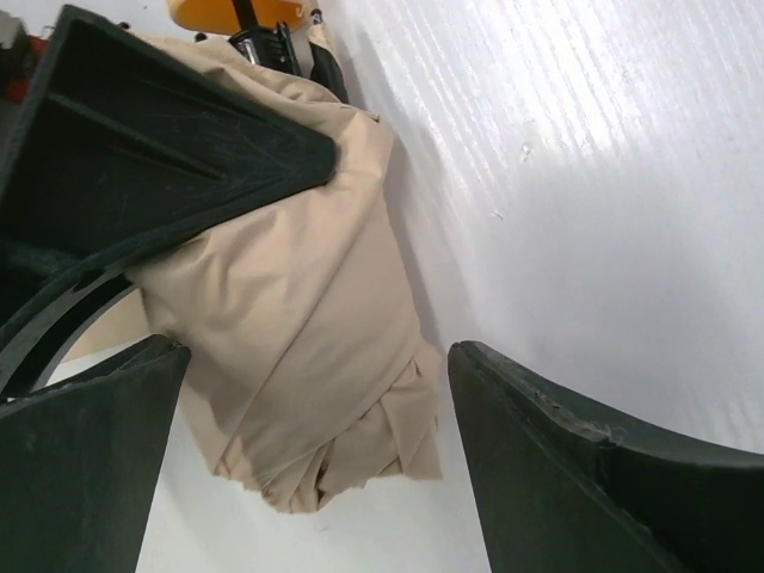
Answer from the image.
Distance from the fingertips to the umbrella located at <297, 322>: 1.2 cm.
